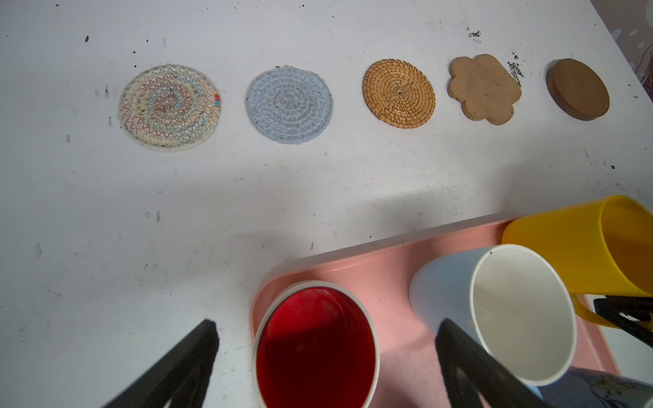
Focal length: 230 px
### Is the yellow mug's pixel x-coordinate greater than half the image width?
yes

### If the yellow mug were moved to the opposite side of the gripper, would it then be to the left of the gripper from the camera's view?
yes

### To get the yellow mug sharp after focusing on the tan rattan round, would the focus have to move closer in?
yes

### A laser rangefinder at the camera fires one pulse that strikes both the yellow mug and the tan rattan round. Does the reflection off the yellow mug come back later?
no

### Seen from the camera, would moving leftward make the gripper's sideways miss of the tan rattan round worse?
yes

